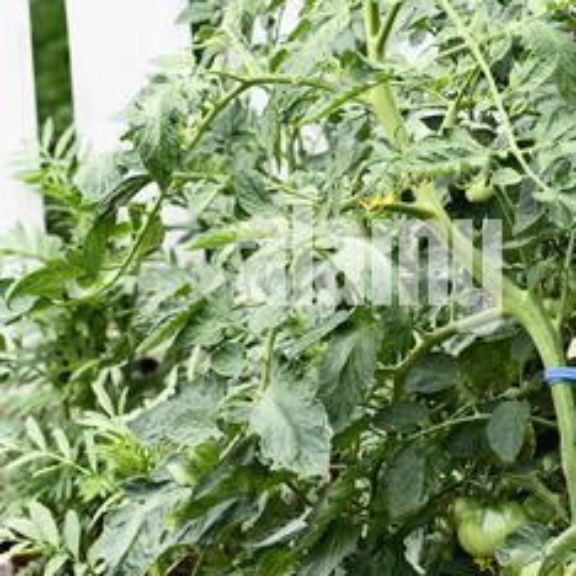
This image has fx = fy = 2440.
**Question:** Along the viewing direction, how far away is the green tomato @ x=488, y=528?
A: 2.1 m
B: 0.3 m
C: 1.0 m
D: 0.5 m
**Answer:** A

**Question:** How far is the spot at x=358, y=220 to the green tomato @ x=488, y=528? Roughly is fine.
**Answer:** 0.3 m

**Question:** Compute the norm of the vector from the spot at x=530, y=542 to the spot at x=272, y=244.
A: 0.3 m
B: 0.5 m
**Answer:** A

**Question:** What's the camera depth reading for the spot at x=407, y=400?
A: 4.1 m
B: 2.1 m
**Answer:** B

**Question:** What's the distance from my viewpoint to the spot at x=530, y=542?
A: 1.9 m
B: 4.3 m
**Answer:** A

**Question:** Guess how far the spot at x=358, y=220 is from the lens.
A: 7.9 m
B: 2.0 m
C: 4.0 m
**Answer:** B

